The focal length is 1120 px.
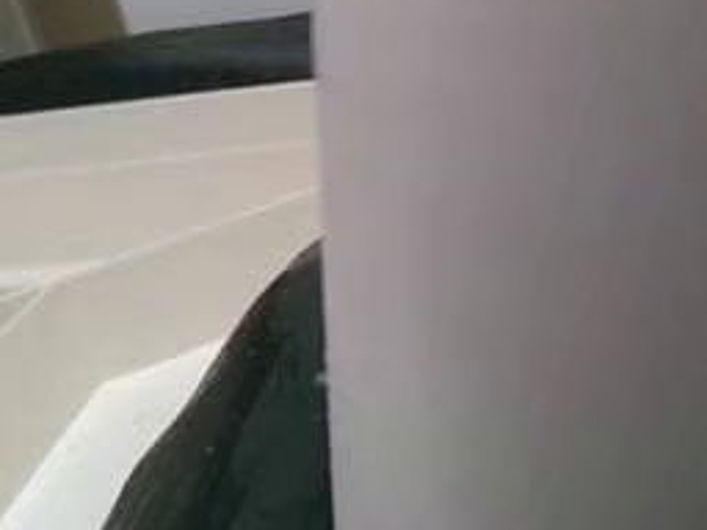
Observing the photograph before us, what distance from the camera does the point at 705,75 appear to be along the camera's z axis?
47 mm

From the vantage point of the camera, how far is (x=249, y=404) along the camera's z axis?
7.1 cm

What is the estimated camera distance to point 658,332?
5.4 centimetres

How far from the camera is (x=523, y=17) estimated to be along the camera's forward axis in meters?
0.050

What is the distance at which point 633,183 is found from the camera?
0.167ft

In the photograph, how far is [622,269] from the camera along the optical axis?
0.174 ft

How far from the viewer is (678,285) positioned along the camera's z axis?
52mm

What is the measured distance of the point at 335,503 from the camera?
0.065 metres

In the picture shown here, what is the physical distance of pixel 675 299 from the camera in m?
0.053
